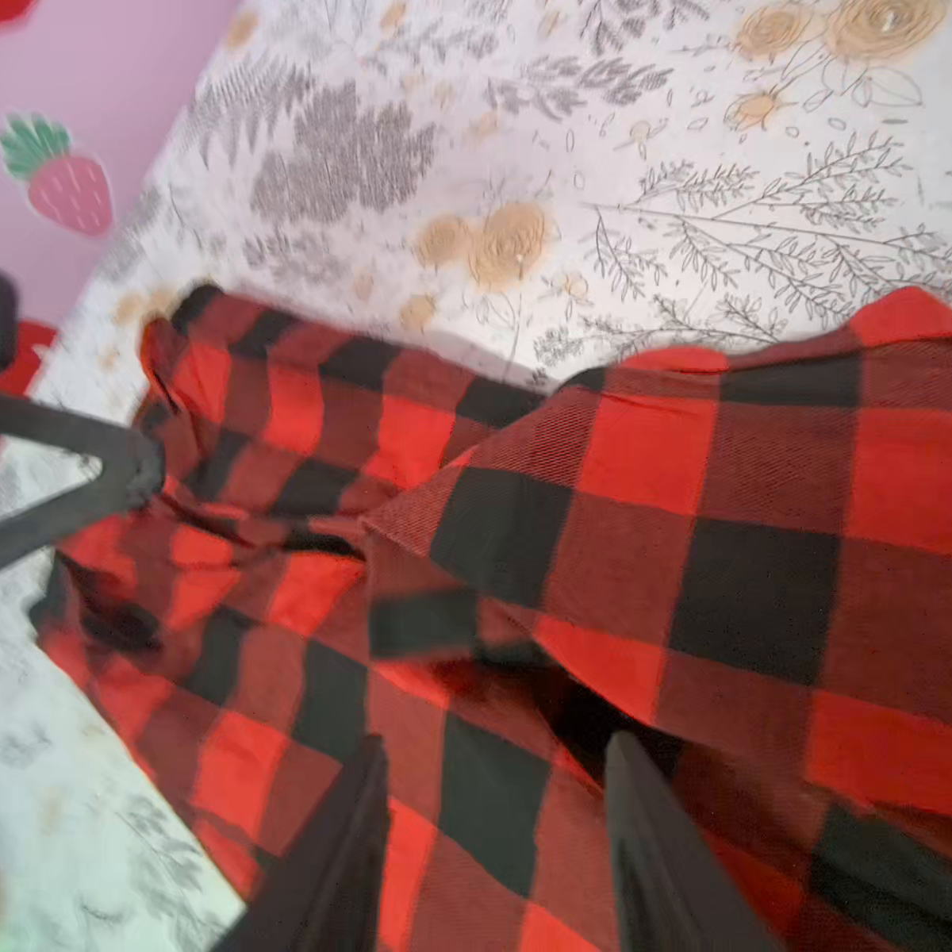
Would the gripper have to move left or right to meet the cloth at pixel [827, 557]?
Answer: right
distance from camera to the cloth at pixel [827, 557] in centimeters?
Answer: 14.8
